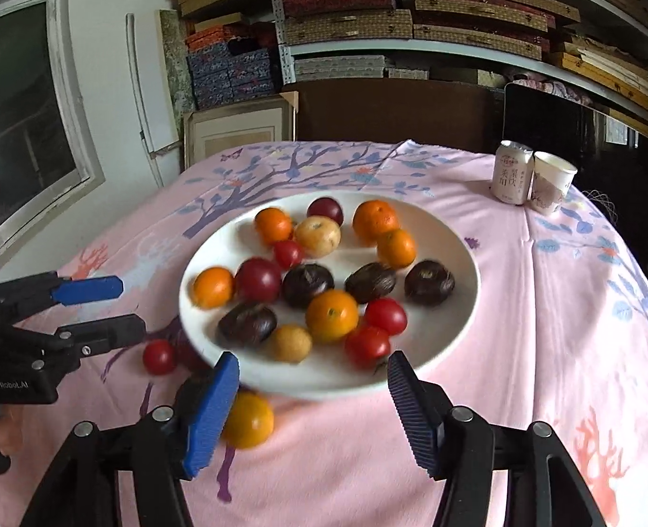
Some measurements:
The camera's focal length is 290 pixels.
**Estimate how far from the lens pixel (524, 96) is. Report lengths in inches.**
29.4 inches

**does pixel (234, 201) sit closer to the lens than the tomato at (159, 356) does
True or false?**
false

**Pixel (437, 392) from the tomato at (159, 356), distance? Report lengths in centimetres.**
19.7 centimetres

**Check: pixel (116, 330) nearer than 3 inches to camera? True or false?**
false

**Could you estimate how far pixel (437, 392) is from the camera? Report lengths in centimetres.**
8.6 centimetres

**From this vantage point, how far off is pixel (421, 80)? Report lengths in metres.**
0.947 metres

